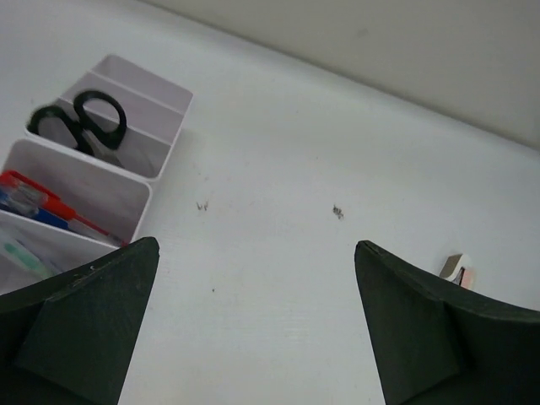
Input: how much further forward from the jaw tips to the white organiser located at x=110, y=194
Roughly is fine.
Output: 88 millimetres
Input: Is the white organiser located at x=110, y=194 left or right of the gripper, and by how much? Roughly is fine.
Output: left: 117 millimetres
